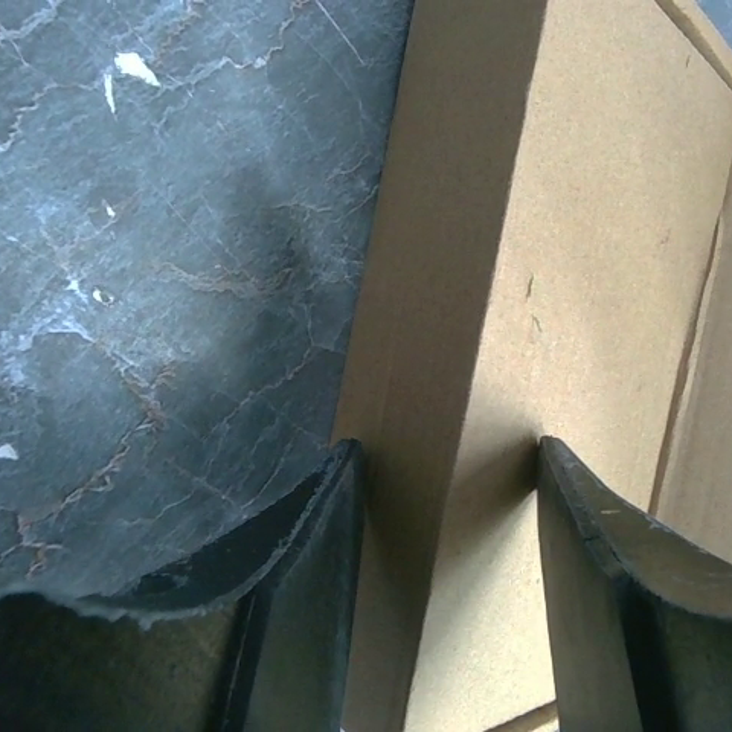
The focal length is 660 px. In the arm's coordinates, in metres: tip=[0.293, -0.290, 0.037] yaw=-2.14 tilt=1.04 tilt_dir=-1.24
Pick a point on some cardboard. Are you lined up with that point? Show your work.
Cardboard: pixel (557, 267)
Going straight down, the gripper lands at: (448, 450)
Offset right in the image ≈ 0.015 m
Offset up in the image ≈ 0.041 m
Image right, in the arm's axes = (cos(yaw), sin(yaw)) = (cos(-2.14), sin(-2.14)) = (-0.539, -0.842)
Image up, in the arm's axes = (-sin(yaw), cos(yaw)) = (0.842, -0.539)
Move = offset right · image right + offset up · image up = 0.015 · (-0.539, -0.842) + 0.041 · (0.842, -0.539) = (0.026, -0.035) m
Goal = tip + move = (0.293, -0.290) + (0.026, -0.035) = (0.319, -0.325) m
Distance to move = √(0.026² + (-0.035)²) = 0.044 m
Lined up (within 0.02 m)? 0.044 ≥ 0.02, so no
